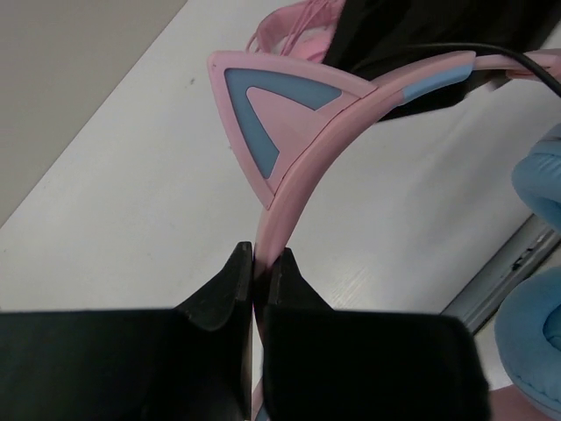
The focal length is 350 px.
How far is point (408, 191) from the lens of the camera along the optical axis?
1.525 feet

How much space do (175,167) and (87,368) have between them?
596 mm

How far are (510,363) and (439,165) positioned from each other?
33.9 cm

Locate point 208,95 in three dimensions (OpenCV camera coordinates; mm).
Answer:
(-128, -209, 606)

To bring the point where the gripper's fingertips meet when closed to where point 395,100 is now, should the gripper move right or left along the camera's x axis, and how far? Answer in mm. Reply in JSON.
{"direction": "right", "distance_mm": 42}

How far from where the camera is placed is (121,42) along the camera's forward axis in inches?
25.00

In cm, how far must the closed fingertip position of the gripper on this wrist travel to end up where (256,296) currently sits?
3.9

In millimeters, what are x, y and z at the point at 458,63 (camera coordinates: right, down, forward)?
(56, -47, 106)

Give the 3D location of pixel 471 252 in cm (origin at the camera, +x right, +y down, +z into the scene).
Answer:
(23.7, 4.8, 42.6)

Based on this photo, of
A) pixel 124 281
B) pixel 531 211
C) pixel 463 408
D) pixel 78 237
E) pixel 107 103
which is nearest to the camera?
pixel 463 408

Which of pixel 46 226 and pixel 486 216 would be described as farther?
pixel 46 226

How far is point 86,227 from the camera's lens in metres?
0.632

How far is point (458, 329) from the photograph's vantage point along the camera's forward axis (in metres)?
0.034

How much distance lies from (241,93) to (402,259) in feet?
1.295

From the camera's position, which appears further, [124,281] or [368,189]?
[124,281]

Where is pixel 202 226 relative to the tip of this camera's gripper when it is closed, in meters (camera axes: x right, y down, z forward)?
(-0.119, 0.004, 0.404)

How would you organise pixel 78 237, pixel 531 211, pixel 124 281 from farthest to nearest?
pixel 78 237 > pixel 124 281 > pixel 531 211

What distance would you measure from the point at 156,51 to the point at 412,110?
64.5 cm

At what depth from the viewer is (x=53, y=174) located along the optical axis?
2.255ft

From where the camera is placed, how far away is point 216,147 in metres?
0.577

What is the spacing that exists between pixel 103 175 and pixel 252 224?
32.3cm

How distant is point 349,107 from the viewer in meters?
0.109

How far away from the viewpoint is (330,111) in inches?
4.32

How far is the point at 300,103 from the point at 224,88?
0.078 feet

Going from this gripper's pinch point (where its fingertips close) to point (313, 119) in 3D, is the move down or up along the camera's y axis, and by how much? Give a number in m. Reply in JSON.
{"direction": "up", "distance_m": 0.047}

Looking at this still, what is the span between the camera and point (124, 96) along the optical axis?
67.1cm

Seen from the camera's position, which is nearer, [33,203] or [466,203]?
[466,203]
